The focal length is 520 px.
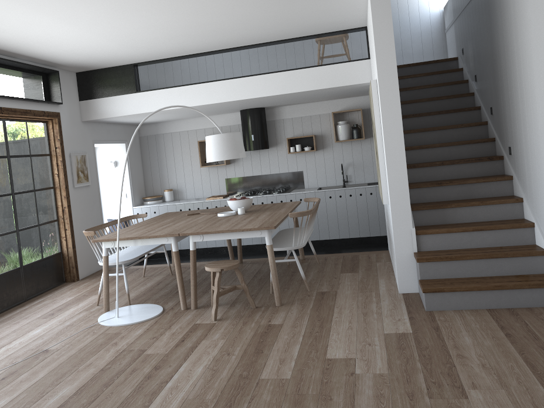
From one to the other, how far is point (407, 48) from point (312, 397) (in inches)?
253

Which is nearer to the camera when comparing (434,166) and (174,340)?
(174,340)

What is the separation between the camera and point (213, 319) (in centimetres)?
463

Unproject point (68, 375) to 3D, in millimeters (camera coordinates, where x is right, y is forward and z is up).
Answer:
(-1459, 3729, -1228)

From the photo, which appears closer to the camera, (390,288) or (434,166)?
(390,288)

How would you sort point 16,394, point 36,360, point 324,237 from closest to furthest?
1. point 16,394
2. point 36,360
3. point 324,237

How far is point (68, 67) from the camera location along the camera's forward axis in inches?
262

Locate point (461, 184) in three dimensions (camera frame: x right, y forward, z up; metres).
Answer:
(1.88, 5.25, 0.20)

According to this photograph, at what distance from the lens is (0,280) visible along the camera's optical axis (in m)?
5.60

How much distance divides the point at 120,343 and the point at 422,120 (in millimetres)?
4251

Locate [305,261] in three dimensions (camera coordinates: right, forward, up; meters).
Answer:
(0.42, 6.64, -0.72)

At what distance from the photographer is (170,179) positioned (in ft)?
29.7

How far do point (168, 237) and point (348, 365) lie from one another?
2289mm

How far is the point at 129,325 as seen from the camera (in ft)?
15.5

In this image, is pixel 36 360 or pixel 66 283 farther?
pixel 66 283

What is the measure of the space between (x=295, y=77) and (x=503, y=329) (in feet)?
13.0

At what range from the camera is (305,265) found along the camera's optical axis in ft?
21.0

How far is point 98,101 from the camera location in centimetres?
709

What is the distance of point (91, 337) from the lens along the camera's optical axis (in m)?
4.49

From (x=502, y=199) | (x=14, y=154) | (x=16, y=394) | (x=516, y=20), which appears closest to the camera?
(x=16, y=394)

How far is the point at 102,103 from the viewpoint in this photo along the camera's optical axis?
709 centimetres

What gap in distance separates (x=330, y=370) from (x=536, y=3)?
3148 millimetres

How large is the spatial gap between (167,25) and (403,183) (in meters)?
2.84
